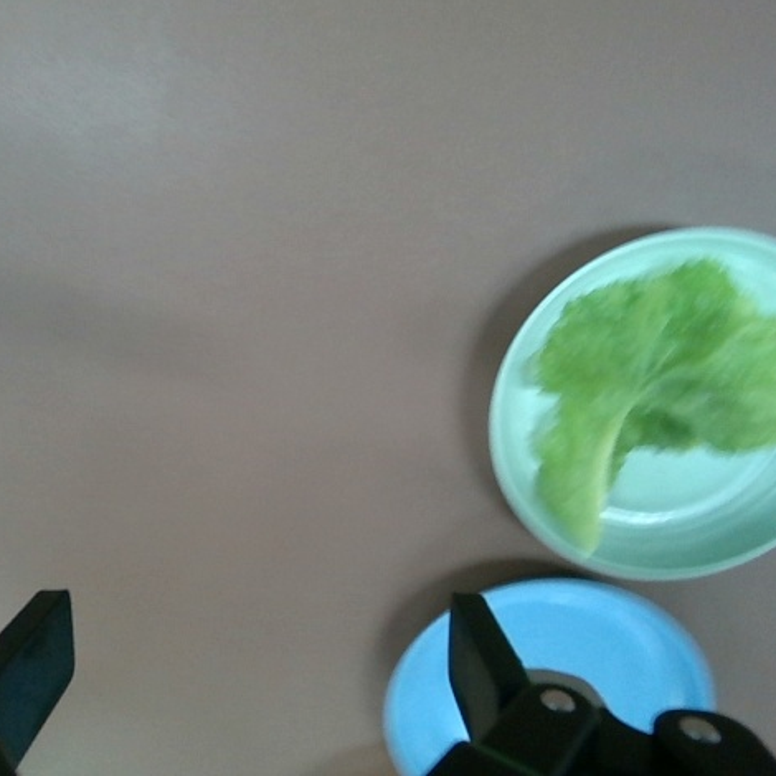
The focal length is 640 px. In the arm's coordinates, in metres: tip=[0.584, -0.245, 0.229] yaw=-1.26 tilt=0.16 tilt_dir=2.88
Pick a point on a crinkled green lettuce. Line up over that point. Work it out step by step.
Crinkled green lettuce: at (671, 362)
Going straight down, the gripper lands at: (317, 402)
Error right in the image: about 0.197 m
Error up in the image: about 0.027 m
Image right, in the arm's axes = (cos(yaw), sin(yaw)) = (cos(-1.26), sin(-1.26)) = (0.306, -0.952)
Image up, in the arm's axes = (-sin(yaw), cos(yaw)) = (0.952, 0.306)
Move = error right * image right + error up * image up = 0.197 * (0.306, -0.952) + 0.027 * (0.952, 0.306) = (0.086, -0.179) m
New position = tip + move = (0.584, -0.245) + (0.086, -0.179) = (0.670, -0.424) m
Length of the move = sqrt(0.086^2 + (-0.179)^2) = 0.199 m
Lined up to begin with (within 0.02 m)? 0.199 >= 0.02, so no
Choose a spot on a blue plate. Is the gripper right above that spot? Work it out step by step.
Blue plate: at (590, 631)
Going straight down, the gripper lands at: (317, 402)
Error right in the image: about 0.173 m
Error up in the image: about -0.150 m
Image right, in the arm's axes = (cos(yaw), sin(yaw)) = (cos(-1.26), sin(-1.26)) = (0.306, -0.952)
Image up, in the arm's axes = (-sin(yaw), cos(yaw)) = (0.952, 0.306)
Move = error right * image right + error up * image up = 0.173 * (0.306, -0.952) + (-0.150) * (0.952, 0.306) = (-0.090, -0.211) m
New position = tip + move = (0.584, -0.245) + (-0.090, -0.211) = (0.494, -0.456) m
Length of the move = sqrt((-0.090)^2 + (-0.211)^2) = 0.229 m
Lined up (within 0.02 m)? 0.229 >= 0.02, so no
